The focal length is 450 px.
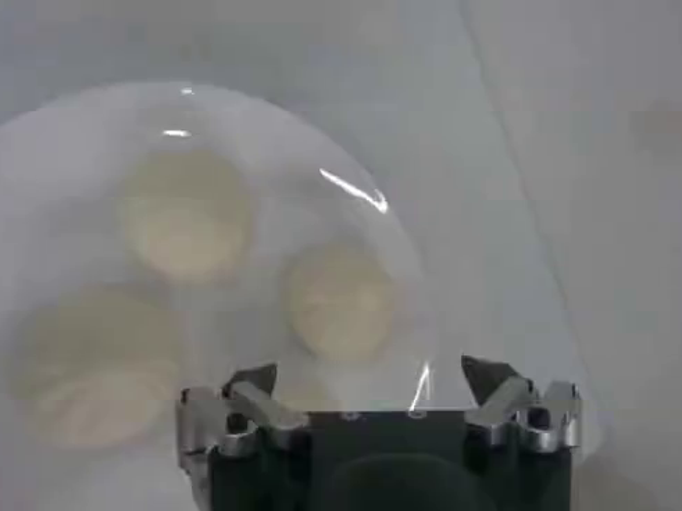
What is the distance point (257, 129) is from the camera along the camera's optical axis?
317 mm

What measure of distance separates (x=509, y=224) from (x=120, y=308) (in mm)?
352

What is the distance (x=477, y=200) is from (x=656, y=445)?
28.2 cm

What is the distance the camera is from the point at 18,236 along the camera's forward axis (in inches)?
9.52

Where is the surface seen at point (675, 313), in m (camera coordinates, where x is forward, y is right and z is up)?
(0.375, 0.285, -0.049)

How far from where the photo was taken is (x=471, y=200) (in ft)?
1.403

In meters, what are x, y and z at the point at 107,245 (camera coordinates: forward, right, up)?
(0.264, -0.135, 0.006)

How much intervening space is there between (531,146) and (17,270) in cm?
44.4

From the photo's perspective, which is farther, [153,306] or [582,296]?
[582,296]

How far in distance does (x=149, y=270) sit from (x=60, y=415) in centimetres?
8.9

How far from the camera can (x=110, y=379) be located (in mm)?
247

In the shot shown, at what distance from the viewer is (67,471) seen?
22.8 cm

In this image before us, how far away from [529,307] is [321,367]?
0.233 metres

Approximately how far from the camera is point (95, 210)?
0.265 meters

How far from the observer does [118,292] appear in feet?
0.857

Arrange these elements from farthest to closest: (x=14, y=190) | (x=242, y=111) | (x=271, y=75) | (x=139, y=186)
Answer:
1. (x=271, y=75)
2. (x=242, y=111)
3. (x=139, y=186)
4. (x=14, y=190)

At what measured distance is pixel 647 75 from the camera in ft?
1.189

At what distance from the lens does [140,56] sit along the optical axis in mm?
309

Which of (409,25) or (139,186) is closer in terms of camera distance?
(139,186)

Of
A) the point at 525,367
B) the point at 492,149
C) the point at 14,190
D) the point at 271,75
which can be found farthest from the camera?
the point at 492,149

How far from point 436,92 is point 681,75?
198 millimetres

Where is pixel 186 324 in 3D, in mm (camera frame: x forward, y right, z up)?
(275, -93, -42)

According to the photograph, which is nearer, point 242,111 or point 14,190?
point 14,190
